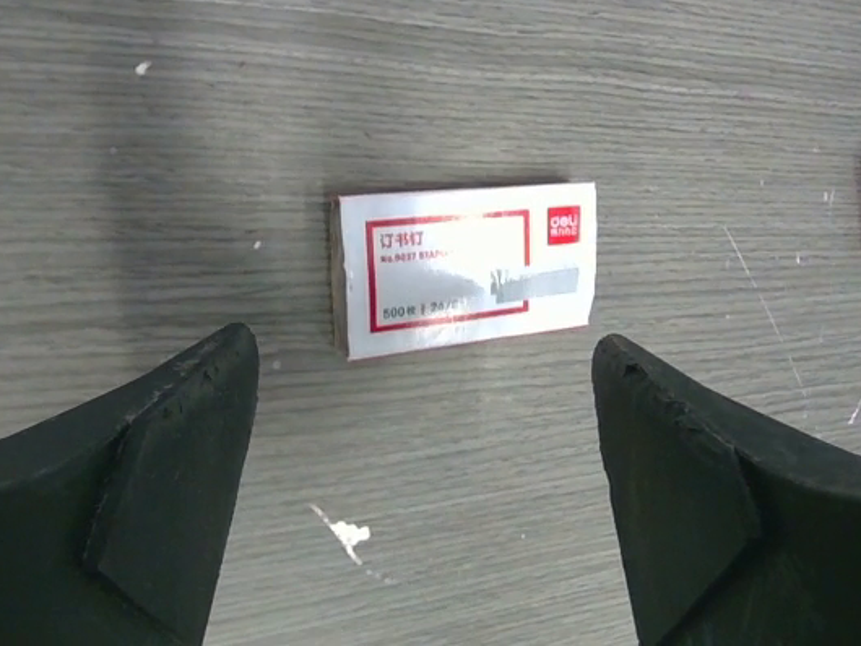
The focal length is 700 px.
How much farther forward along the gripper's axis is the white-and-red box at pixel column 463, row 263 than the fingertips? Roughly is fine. 0.03 metres
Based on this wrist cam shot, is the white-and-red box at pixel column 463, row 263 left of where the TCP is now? no
